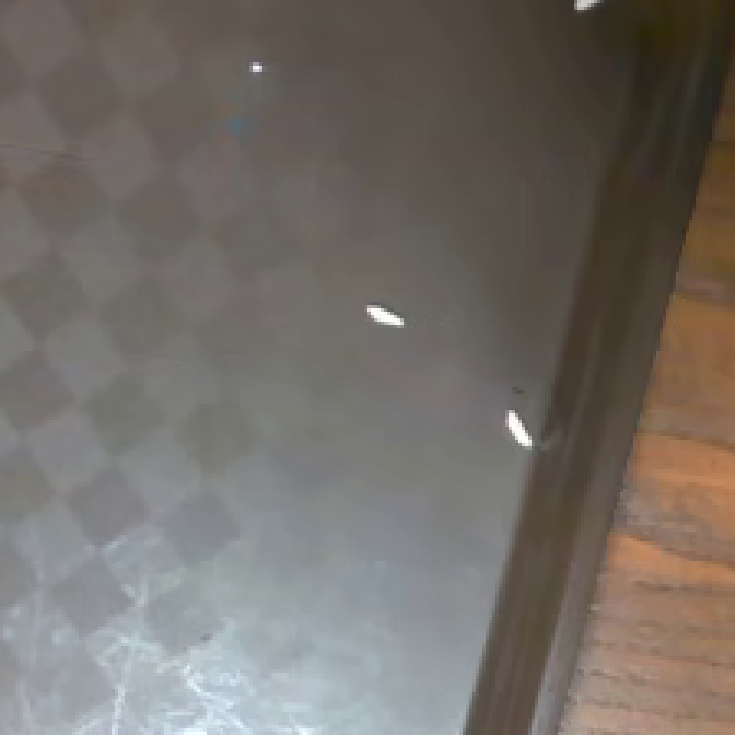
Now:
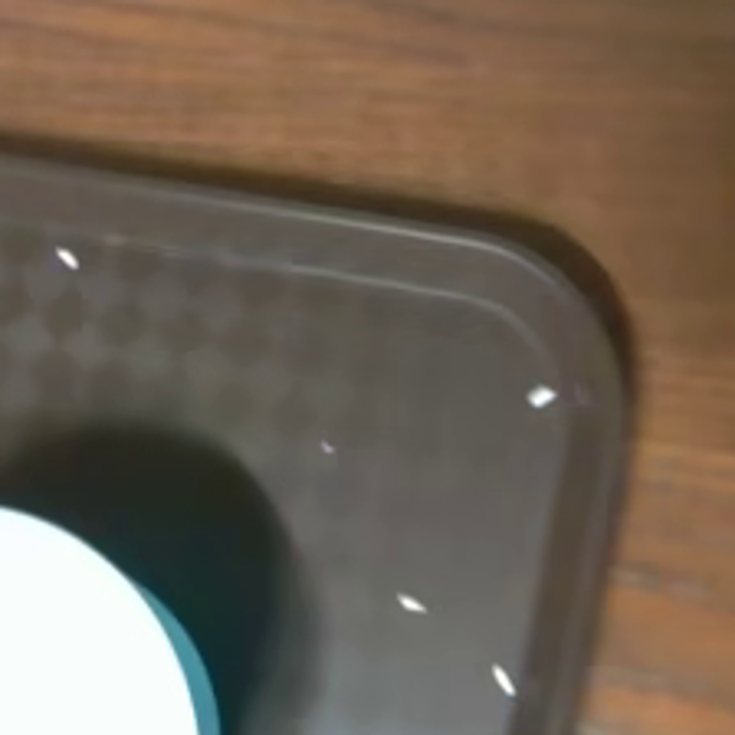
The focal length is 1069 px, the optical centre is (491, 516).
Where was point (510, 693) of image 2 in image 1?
[526, 447]
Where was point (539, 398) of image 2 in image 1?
[589, 1]
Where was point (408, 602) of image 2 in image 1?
[381, 314]
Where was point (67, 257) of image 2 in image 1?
out of view
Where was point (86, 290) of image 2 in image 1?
out of view
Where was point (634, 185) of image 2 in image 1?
out of view
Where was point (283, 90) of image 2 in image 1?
out of view
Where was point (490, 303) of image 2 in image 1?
out of view
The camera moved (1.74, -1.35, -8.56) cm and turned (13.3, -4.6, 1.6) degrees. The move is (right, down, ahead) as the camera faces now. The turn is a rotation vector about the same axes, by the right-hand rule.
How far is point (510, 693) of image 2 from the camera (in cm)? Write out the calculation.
Same point in image 1: (526, 447)
Lens distortion: small
Without the rotation = (526, 447) rotated by (-13.3, 4.6, -1.6) degrees = (615, 695)
Shift in x = 615 - 510 = 105 px
Pixels from centre = 615 - 491 = 124 px
Depth = (focal length · move right - pixels from centre · move ahead) / shift = (1069 · 1.74 - 124 · (-8.56)) / 105 = (1860.06 - (-1061.44)) / 105 = 2921.5 / 105 = 27.8 cm
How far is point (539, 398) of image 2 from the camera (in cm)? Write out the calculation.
Same point in image 1: (589, 1)
Lens distortion: small
Without the rotation = (589, 1) rotated by (-13.3, 4.6, -1.6) degrees = (655, 274)
Shift in y = 274 - 398 = -124 px
Pixels from centre = 274 - 516 = -242 px
Depth = (focal length · move down - pixels from centre · move ahead) / shift = (1069 · (-1.35) - (-242) · (-8.56)) / (-124) = (-1443.15 - 2071.52) / (-124) = -3514.67 / (-124) = 28.3 cm
